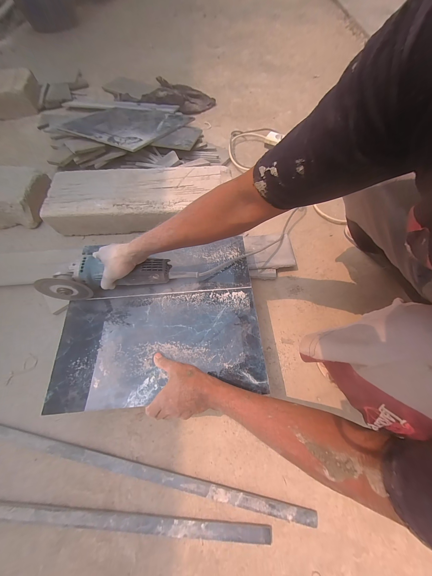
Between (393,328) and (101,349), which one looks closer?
(393,328)

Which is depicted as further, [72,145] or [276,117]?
[276,117]

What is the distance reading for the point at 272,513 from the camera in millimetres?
410

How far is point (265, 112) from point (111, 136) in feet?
2.429

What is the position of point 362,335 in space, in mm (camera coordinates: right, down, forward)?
(144, 46, 205)

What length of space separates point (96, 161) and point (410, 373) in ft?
3.507

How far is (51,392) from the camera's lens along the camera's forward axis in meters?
0.412

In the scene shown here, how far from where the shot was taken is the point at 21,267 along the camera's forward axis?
2.097 feet

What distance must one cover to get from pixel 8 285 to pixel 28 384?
30.9cm

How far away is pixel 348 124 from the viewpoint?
0.196 metres

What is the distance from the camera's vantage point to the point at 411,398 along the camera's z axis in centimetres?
17.2

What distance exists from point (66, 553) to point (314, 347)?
620mm

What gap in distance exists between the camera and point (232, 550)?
39.4 cm

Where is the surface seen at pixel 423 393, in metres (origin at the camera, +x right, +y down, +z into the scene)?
(0.166, 0.084, 0.167)

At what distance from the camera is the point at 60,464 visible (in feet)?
1.507

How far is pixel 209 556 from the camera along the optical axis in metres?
0.393

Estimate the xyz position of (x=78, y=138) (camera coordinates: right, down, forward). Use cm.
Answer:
(-53.6, -58.2, 81.2)

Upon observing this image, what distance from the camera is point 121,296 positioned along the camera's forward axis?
50.6 cm

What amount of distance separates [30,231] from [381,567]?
123.5 centimetres

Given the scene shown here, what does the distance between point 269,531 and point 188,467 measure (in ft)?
0.620

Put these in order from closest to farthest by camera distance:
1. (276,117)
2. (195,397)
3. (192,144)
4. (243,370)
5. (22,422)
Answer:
(195,397)
(243,370)
(22,422)
(192,144)
(276,117)

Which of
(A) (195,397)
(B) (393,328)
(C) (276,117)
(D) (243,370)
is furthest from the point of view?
(C) (276,117)

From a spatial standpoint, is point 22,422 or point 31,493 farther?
point 22,422
